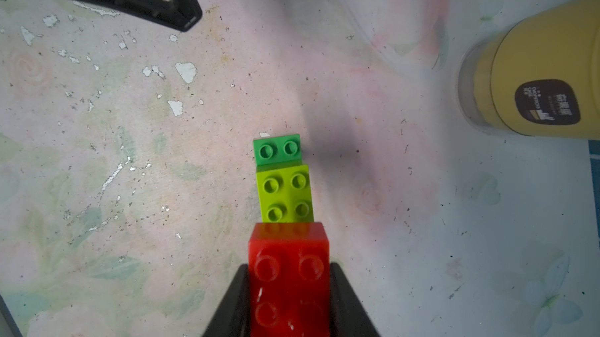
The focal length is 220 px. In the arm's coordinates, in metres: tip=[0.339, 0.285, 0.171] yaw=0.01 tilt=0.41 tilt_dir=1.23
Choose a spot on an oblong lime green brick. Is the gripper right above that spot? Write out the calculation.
Oblong lime green brick: pixel (284, 188)
Going straight down, the gripper lands at: (285, 272)
Error right in the picture ≈ 0.002 m
Error up in the picture ≈ 0.029 m
Picture right, in the arm's axes = (cos(yaw), sin(yaw)) = (cos(0.01), sin(0.01)) = (1.000, 0.010)
Picture up, in the arm's axes = (-sin(yaw), cos(yaw)) = (-0.010, 1.000)
Move = error right · picture right + error up · picture up = 0.002 · (1.000, 0.010) + 0.029 · (-0.010, 1.000) = (0.002, 0.029) m
New position = tip + move = (0.339, 0.285) + (0.002, 0.029) = (0.341, 0.314) m
Distance to move = √(0.002² + 0.029²) = 0.029 m
Lined up (within 0.02 m)? 0.029 ≥ 0.02, so no
